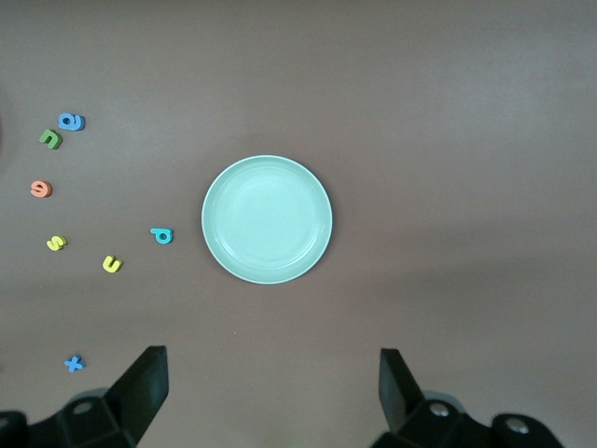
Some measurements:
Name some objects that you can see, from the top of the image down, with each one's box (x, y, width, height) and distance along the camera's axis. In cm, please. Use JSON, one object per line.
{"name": "blue letter", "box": [59, 113, 26, 18], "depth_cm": 54.8}
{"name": "light turquoise plate", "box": [201, 155, 131, 129], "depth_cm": 57.2}
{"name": "orange letter", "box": [31, 181, 21, 17], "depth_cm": 55.8}
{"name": "blue letter", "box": [150, 228, 24, 17], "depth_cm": 58.0}
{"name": "blue plus sign", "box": [64, 355, 21, 17], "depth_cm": 60.7}

